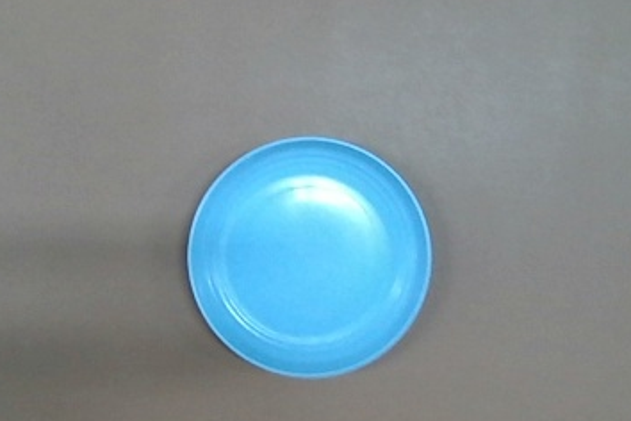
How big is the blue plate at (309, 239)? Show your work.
Real span ≈ 19.7 cm
Opposite edges: (188, 257), (430, 257)
Span in the image = 430 - 188 = 242 px
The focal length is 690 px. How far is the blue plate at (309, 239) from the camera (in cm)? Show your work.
Depth = focal length * real span / span in the image = 690 * 19.7 / 242 = 56.2 cm
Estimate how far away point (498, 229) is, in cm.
57.6
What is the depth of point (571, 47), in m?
0.553
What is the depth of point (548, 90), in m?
0.558
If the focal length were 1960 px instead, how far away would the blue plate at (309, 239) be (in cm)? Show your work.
Depth = focal length * real span / span in the image = 1960 * 19.7 / 242 = 159.6 cm
